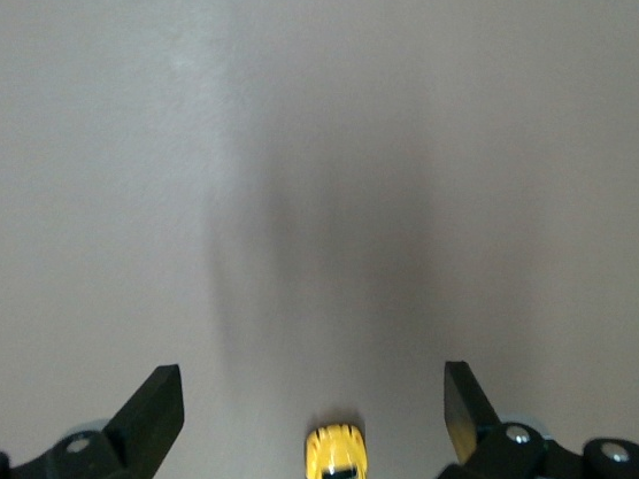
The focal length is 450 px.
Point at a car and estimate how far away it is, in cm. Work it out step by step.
Pixel: (335, 454)
Endpoints: (305, 452), (366, 452)
Apparent size = 366 - 305 = 61 px
Physical size ~ 4.5 cm
Distance from the camera = focal length * physical size / apparent size = 450 * 4.5 / 61 = 33.2 cm
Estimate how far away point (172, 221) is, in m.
0.301
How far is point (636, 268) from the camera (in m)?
0.371
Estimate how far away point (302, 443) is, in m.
0.344
